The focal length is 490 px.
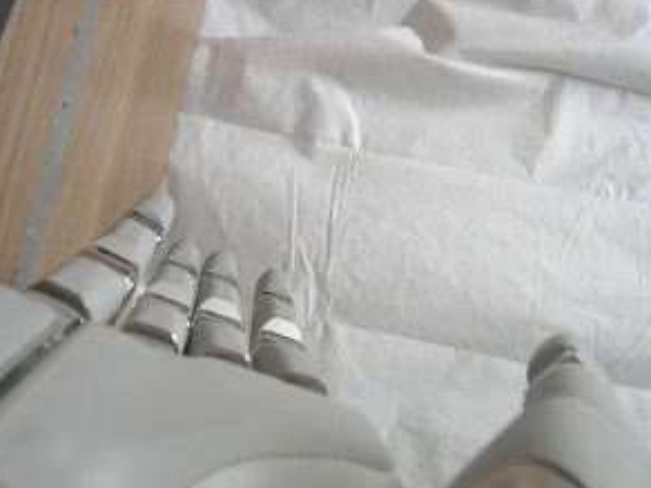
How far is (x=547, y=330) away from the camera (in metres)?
0.550

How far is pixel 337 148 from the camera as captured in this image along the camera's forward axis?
540 millimetres

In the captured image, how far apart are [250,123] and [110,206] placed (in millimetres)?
213

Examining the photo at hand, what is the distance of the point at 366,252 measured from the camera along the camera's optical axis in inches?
20.59

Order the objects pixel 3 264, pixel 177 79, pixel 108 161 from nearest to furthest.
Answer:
pixel 3 264, pixel 108 161, pixel 177 79

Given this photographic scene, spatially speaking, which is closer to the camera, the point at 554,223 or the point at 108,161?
the point at 108,161

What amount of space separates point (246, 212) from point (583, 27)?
16.44 inches

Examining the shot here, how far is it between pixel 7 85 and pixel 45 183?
0.062m

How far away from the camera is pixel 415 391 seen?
0.531 m

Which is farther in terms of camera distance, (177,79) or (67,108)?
(177,79)

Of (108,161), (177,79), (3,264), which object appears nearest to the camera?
(3,264)

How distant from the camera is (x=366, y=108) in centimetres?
54.8

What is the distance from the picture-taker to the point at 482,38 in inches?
21.69

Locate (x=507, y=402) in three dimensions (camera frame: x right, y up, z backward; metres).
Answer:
(0.194, -0.157, -0.545)

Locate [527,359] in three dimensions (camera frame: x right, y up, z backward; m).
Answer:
(0.218, -0.116, -0.551)

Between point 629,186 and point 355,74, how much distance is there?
33.9cm

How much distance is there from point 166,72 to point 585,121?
0.470m

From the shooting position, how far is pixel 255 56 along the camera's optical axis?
0.531m

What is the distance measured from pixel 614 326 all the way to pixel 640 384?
0.069 meters

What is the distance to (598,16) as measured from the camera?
562 millimetres

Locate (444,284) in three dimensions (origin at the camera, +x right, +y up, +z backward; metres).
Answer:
(0.126, -0.039, -0.533)

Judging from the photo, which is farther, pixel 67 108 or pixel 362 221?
pixel 362 221

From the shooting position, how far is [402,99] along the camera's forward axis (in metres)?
0.553
